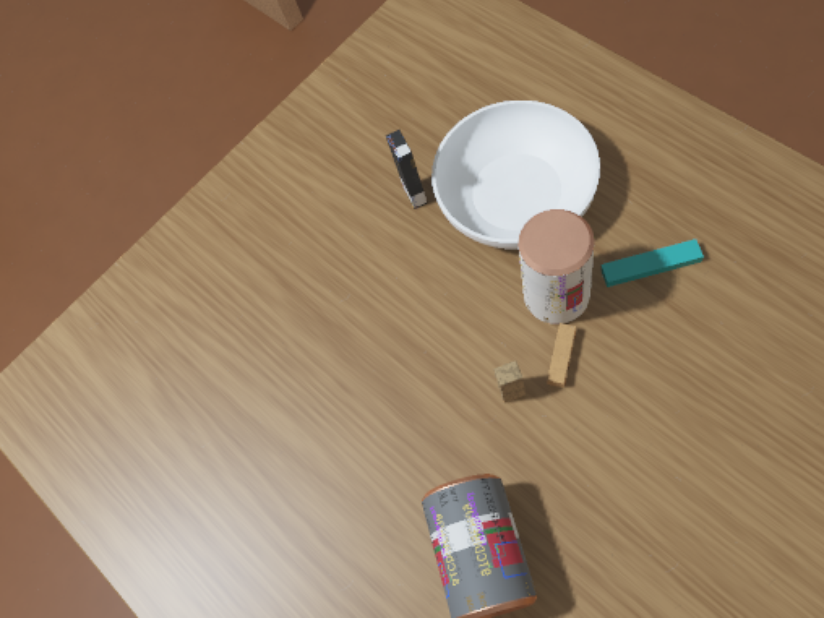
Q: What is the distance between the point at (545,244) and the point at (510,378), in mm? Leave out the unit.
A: 126
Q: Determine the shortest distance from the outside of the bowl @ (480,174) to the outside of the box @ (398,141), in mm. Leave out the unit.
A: 12
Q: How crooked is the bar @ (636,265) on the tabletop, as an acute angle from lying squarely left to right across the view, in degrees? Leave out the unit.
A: 12
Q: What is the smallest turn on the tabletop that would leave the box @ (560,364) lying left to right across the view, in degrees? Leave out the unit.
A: 74
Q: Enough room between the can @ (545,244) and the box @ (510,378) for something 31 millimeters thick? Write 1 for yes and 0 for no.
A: 1
